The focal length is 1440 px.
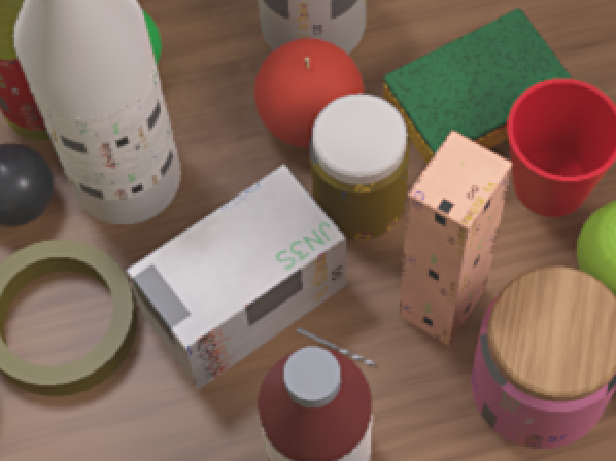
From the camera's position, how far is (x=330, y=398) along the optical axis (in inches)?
30.39

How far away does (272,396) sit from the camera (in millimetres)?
800

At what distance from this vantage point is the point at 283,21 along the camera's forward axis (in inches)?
38.85

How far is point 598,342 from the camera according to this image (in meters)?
0.833

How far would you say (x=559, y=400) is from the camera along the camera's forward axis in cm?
82.9

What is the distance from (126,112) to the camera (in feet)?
2.825

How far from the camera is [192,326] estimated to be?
873mm
